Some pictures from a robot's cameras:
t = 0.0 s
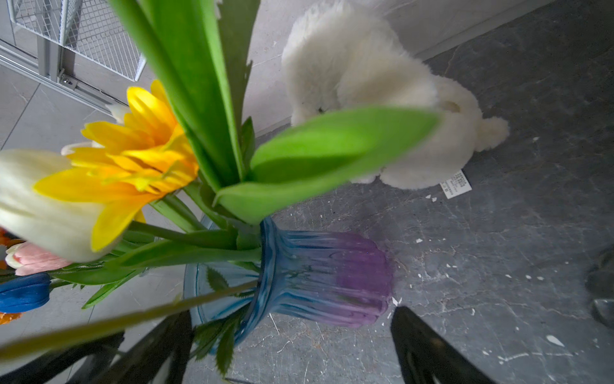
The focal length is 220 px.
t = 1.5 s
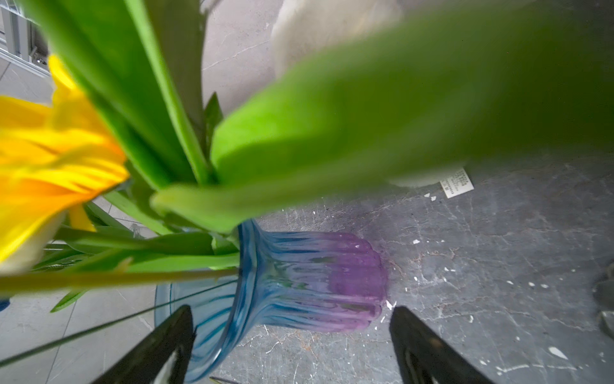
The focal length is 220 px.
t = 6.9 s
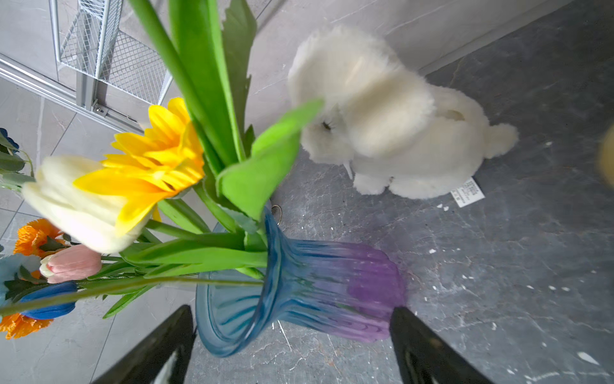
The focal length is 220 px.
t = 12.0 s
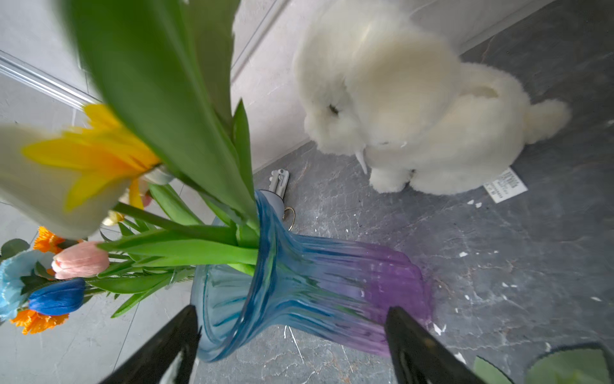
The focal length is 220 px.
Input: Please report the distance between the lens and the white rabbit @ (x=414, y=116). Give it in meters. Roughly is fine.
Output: 0.13 meters.
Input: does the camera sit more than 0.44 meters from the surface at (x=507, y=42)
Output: No.
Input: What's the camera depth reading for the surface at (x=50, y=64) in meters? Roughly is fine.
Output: I'd say 0.50 meters.
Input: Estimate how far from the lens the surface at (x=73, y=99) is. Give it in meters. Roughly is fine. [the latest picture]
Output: It's 0.56 meters away.
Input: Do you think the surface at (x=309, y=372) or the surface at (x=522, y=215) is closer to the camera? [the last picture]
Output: the surface at (x=522, y=215)
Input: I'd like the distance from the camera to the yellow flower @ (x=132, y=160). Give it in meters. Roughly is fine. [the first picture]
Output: Looks like 0.08 meters.
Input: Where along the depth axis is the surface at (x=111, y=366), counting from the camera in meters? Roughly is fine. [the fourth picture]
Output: The surface at (x=111, y=366) sits about 0.53 meters away.
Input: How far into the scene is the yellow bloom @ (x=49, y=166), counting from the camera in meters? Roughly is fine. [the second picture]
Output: Approximately 0.06 meters.
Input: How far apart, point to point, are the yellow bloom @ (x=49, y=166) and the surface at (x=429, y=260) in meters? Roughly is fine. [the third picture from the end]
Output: roughly 0.29 meters
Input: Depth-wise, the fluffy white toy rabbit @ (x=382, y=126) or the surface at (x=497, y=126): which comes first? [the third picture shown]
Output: The fluffy white toy rabbit @ (x=382, y=126) is in front.
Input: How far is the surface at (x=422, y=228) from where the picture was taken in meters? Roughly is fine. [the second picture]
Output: 0.25 meters, roughly.
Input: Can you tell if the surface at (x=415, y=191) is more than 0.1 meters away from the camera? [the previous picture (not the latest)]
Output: Yes.
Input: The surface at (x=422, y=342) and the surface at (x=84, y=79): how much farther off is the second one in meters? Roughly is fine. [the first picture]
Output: 0.46 meters, approximately.
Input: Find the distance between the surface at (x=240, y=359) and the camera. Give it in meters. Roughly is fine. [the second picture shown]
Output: Estimated at 0.37 meters.
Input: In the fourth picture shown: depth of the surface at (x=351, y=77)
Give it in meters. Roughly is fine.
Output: Looks like 0.15 meters.
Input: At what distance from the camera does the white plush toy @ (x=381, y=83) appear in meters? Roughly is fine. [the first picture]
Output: The depth is 0.14 meters.
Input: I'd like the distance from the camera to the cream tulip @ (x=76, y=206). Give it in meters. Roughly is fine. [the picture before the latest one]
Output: 0.08 meters or so.
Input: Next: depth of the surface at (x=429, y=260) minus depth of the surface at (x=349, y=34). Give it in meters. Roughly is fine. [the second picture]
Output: by 0.11 meters
